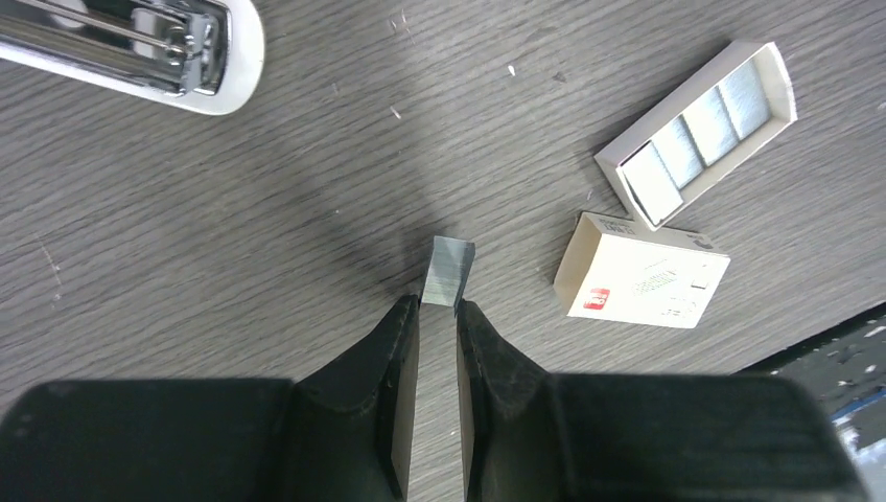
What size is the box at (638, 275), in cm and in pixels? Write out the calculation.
Actual size ≈ 5.7 cm
Endpoints: (562, 261), (715, 290)
Size in pixels = √((715 − 562)² + (290 − 261)²) = 156 px
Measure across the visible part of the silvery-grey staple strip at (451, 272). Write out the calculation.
Actual size ≈ 1.2 cm
Endpoints: (428, 268), (467, 276)
Size in pixels = √((467 − 428)² + (276 − 268)²) = 40 px
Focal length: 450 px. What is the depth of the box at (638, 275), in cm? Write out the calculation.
Distance from the camera = focal length × actual size / size in pixels = 450 × 5.7 / 156 = 16.4 cm
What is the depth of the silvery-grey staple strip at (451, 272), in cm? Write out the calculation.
Distance from the camera = focal length × actual size / size in pixels = 450 × 1.2 / 40 = 13.5 cm
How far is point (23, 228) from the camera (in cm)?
11.6
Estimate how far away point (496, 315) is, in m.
0.165
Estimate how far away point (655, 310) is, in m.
0.160
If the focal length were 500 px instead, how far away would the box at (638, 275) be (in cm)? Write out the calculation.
Distance from the camera = focal length × actual size / size in pixels = 500 × 5.7 / 156 = 18.3 cm
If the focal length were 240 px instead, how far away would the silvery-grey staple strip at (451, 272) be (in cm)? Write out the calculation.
Distance from the camera = focal length × actual size / size in pixels = 240 × 1.2 / 40 = 7.2 cm
